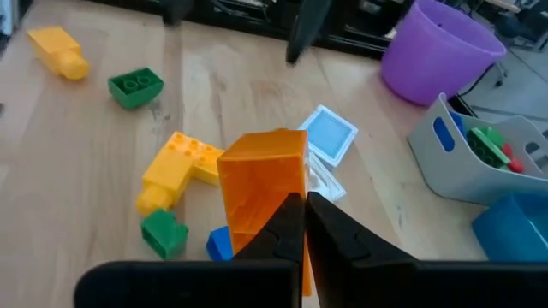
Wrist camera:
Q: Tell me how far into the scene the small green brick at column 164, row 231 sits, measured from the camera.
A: roughly 8.2 inches
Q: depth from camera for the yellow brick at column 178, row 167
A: roughly 9.7 inches
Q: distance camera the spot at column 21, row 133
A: roughly 9.8 inches
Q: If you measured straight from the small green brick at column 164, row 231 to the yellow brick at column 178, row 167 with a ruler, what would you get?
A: roughly 2.4 inches
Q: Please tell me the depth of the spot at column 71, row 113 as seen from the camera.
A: roughly 10.9 inches
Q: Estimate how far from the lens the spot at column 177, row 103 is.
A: roughly 13.1 inches
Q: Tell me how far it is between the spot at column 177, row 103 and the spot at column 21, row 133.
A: roughly 5.8 inches
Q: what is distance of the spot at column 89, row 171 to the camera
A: roughly 9.8 inches
